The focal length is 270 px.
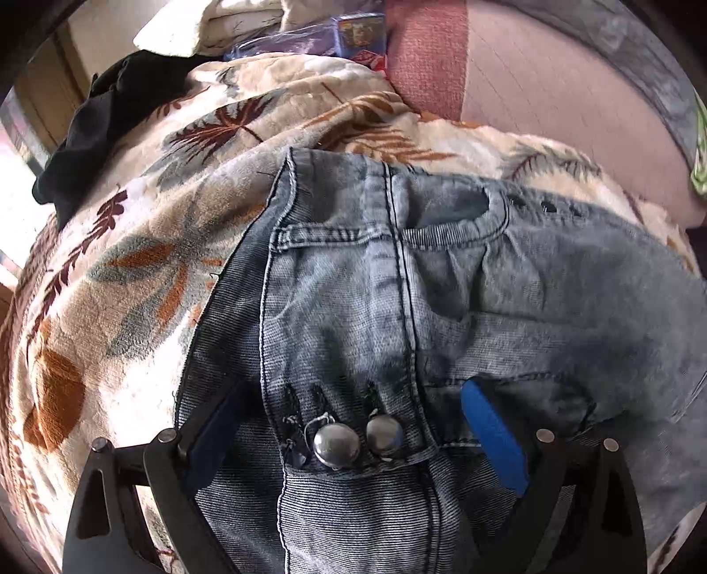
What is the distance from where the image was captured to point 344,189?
0.500 feet

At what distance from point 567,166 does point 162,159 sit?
0.428 meters

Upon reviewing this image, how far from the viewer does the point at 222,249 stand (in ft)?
0.499

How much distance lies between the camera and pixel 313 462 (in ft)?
0.266

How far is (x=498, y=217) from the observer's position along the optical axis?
0.470 ft

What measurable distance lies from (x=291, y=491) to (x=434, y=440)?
0.191 ft

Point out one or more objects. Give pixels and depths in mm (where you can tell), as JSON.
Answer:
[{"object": "leaf-patterned blanket", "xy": [133, 274], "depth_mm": 132}, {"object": "printed packets", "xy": [359, 32]}, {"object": "black garment", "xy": [94, 133]}, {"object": "pink mattress", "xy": [552, 80]}, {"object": "jeans", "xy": [398, 283], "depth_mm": 107}]

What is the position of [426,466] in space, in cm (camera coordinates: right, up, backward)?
(2.8, -6.1, -8.5)

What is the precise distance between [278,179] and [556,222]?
0.198 meters

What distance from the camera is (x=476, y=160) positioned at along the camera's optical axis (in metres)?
0.199

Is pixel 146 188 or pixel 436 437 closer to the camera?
pixel 436 437

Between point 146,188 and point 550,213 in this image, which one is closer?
point 550,213

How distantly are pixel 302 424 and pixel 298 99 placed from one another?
0.876 feet

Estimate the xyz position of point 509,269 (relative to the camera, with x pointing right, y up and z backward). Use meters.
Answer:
(0.082, 0.018, -0.125)

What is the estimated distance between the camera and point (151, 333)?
0.429 feet

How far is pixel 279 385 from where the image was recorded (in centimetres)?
9.3

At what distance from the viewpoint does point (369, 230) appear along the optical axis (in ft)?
0.433

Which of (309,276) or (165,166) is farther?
(165,166)
